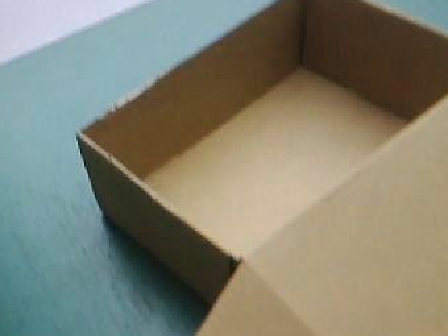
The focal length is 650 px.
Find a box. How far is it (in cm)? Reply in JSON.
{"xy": [204, 164], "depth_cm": 63.5}
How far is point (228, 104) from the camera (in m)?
0.65
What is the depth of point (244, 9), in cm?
77.9
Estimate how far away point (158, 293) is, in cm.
55.0
